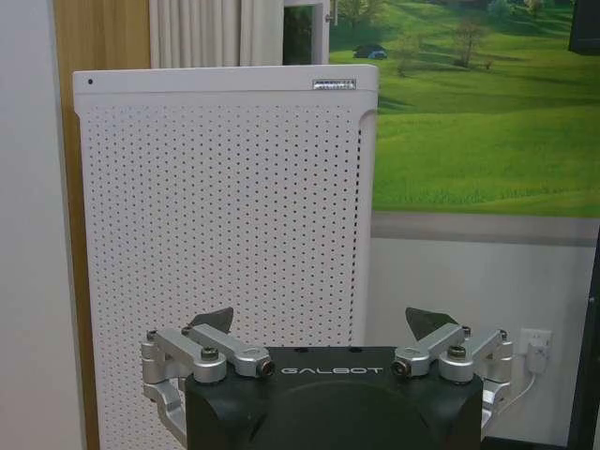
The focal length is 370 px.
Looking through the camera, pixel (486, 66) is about 101.8 cm away.
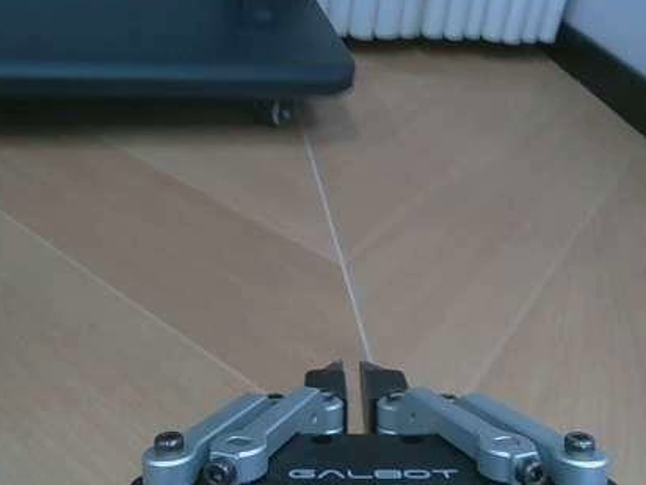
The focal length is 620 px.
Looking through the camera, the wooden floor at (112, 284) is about 45.5 cm away.
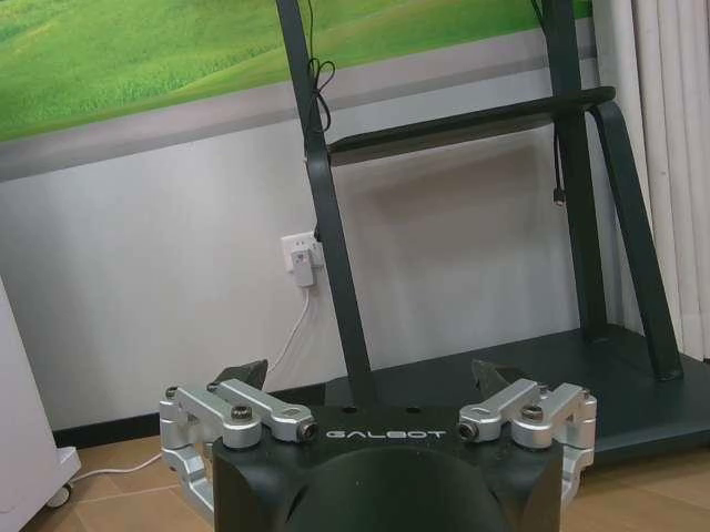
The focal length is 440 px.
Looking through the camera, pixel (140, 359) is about 107.9 cm away.
